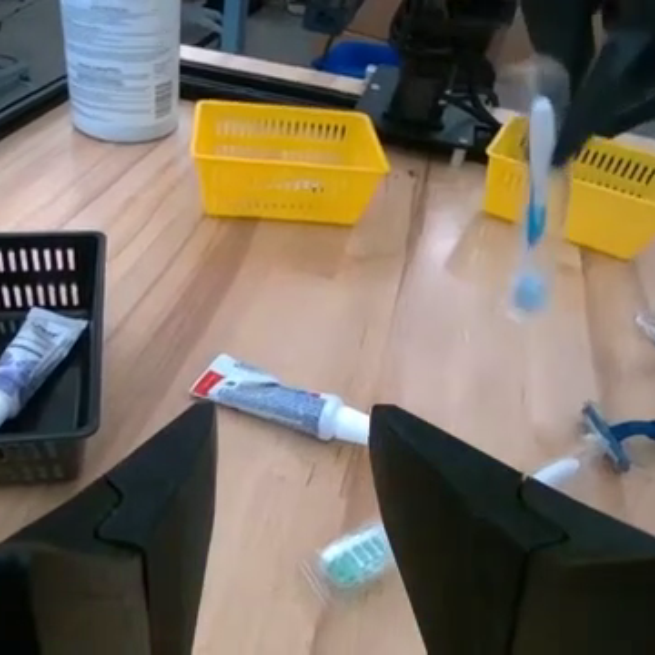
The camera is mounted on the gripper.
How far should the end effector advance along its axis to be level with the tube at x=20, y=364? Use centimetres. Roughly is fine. 19 centimetres
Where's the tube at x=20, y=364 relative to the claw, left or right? left
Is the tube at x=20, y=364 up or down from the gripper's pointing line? down
